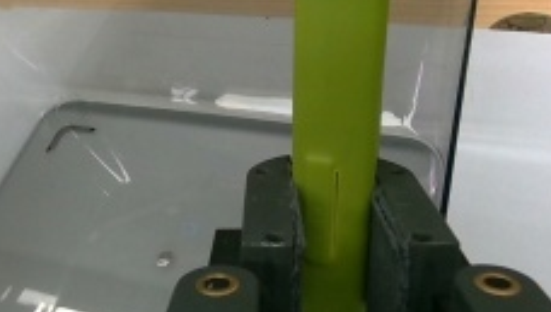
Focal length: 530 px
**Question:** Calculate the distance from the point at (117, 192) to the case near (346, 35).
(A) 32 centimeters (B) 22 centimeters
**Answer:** (B)

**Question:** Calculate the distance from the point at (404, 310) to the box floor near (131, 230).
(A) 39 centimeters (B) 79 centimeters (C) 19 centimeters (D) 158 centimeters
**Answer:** (C)

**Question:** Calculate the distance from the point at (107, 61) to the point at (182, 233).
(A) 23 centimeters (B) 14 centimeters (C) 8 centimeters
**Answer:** (B)

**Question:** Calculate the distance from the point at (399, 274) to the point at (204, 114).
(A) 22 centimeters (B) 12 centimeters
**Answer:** (A)

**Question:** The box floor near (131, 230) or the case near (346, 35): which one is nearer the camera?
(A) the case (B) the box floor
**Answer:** (A)

